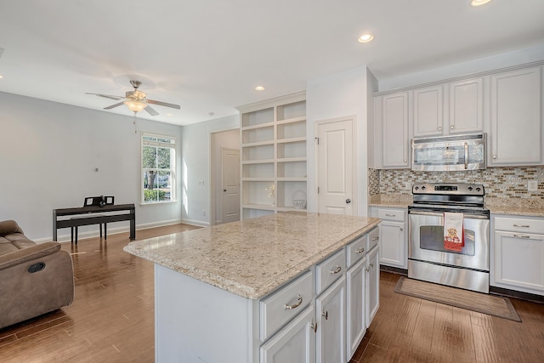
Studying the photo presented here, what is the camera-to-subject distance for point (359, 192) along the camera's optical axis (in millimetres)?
3473

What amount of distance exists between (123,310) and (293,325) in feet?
7.13

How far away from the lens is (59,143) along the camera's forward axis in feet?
16.3

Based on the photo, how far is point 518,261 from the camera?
2641 mm

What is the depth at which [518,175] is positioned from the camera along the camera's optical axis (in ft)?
10.1

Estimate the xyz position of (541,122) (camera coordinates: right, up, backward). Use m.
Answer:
(2.90, 0.63, -2.74)

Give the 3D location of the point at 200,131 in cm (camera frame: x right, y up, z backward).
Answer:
(-187, 130, -659)

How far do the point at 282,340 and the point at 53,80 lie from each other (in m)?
4.83

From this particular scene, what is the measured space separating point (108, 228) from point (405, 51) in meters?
6.36

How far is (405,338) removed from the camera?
2.06 metres

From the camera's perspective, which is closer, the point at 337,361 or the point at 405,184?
the point at 337,361

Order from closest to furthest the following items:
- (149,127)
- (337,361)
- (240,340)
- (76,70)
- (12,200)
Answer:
(240,340)
(337,361)
(76,70)
(12,200)
(149,127)

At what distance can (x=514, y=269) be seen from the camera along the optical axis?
2660 mm

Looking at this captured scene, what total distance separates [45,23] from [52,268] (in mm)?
2288

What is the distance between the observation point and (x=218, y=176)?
646 cm

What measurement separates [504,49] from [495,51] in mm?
86

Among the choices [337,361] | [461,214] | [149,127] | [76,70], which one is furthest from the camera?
[149,127]

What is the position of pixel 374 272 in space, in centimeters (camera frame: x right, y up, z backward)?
(86, -76, -212)

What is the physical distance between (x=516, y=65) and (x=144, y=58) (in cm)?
425

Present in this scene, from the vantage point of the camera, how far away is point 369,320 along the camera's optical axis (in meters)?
2.01

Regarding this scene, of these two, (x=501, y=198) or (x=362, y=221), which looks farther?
(x=501, y=198)

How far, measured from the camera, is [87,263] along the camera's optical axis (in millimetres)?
3791

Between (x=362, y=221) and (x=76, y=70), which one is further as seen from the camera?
(x=76, y=70)
